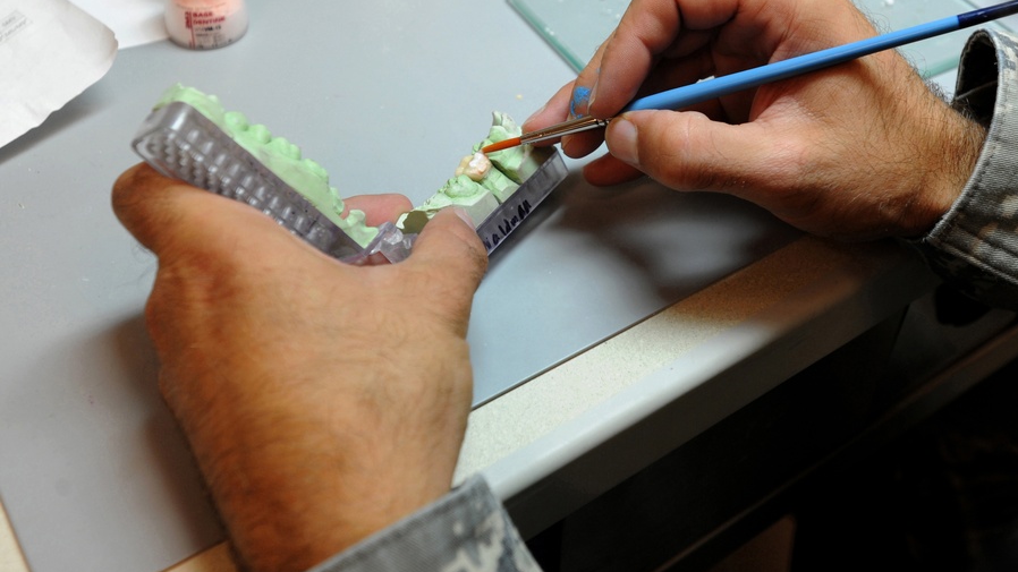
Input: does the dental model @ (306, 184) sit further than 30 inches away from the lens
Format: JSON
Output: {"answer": false}
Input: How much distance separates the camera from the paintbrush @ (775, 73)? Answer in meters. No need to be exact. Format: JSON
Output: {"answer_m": 0.43}
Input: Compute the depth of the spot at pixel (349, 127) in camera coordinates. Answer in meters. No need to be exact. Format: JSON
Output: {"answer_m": 0.47}
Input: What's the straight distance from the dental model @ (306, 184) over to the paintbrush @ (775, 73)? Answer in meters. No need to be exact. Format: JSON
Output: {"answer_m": 0.15}
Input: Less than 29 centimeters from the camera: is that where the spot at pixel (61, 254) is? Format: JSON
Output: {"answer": false}
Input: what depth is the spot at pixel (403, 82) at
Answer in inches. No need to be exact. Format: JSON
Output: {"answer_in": 19}
